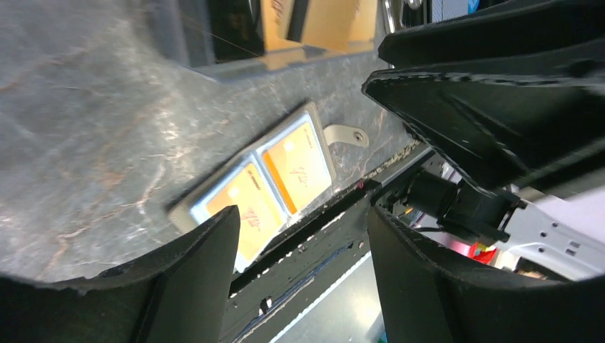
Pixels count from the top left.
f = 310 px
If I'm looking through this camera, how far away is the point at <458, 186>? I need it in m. Approximately 0.444 m.
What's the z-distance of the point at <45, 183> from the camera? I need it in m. Roughly 0.178 m from the viewpoint.
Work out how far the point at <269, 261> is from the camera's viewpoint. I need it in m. I'd say 0.343 m.
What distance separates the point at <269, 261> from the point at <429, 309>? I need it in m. Around 0.285 m, point to point.
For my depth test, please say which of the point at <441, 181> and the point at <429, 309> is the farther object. I think the point at <441, 181>.
